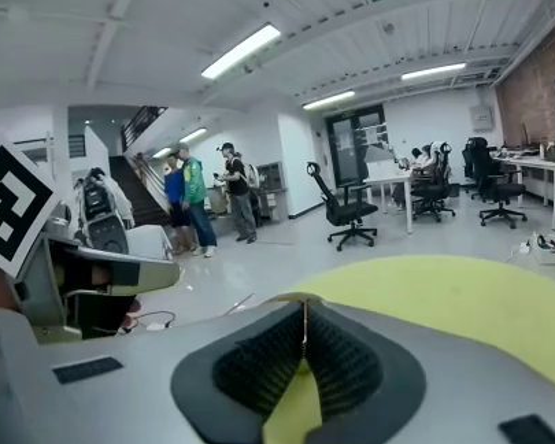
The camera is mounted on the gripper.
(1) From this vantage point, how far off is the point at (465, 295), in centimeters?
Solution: That's 29.5 centimeters.
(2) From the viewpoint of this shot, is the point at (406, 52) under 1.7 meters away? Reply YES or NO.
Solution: NO
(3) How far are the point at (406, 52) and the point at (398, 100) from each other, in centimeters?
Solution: 192.8 centimeters or so.
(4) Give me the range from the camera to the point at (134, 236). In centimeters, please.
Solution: I'd estimate 248.7 centimeters.
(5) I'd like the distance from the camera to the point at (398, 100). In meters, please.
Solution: The camera is 4.479 meters from the point at (398, 100).
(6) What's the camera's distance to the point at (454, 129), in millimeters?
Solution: 3955 millimeters or so.
